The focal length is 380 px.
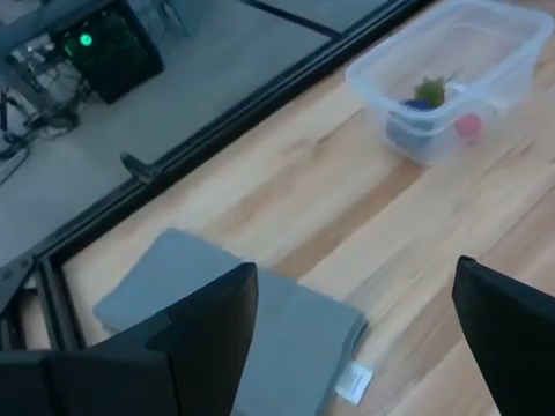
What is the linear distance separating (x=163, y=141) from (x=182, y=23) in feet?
4.19

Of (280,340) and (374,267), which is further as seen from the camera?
(374,267)

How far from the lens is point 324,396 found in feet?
0.84

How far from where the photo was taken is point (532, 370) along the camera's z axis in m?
0.07

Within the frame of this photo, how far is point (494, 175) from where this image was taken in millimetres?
334

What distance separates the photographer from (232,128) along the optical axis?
49.2 centimetres

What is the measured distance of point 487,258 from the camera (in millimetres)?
290

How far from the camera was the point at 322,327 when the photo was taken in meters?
0.29

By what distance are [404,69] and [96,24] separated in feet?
8.25

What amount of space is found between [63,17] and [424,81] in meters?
2.52

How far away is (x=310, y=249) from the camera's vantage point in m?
0.36

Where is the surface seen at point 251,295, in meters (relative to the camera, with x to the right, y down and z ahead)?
(-0.007, 0.023, 0.099)

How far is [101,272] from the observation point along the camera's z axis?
1.411 feet

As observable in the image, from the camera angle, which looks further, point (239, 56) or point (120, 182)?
point (239, 56)

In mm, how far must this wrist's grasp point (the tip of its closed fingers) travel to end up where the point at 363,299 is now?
213

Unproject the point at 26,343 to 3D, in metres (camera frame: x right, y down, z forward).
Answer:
(-0.246, 0.134, 0.393)

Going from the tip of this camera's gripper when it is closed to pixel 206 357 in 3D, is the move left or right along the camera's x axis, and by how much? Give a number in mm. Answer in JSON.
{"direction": "left", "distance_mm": 35}

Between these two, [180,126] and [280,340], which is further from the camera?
[180,126]

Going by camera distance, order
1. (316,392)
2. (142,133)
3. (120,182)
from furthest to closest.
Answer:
(142,133) → (120,182) → (316,392)

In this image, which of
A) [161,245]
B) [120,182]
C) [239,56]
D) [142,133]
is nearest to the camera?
[161,245]

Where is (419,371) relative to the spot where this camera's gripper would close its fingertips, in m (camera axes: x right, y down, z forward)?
(0.080, 0.098, 0.152)

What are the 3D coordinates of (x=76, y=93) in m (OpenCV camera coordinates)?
(-1.344, -0.777, 2.681)

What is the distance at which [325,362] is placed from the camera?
0.27m

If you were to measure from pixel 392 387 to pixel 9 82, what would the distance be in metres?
3.06

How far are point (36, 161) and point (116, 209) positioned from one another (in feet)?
8.01

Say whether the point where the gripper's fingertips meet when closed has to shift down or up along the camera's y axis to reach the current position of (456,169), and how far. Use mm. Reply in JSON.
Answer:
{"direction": "up", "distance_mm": 59}

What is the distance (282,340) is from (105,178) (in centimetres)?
207.9
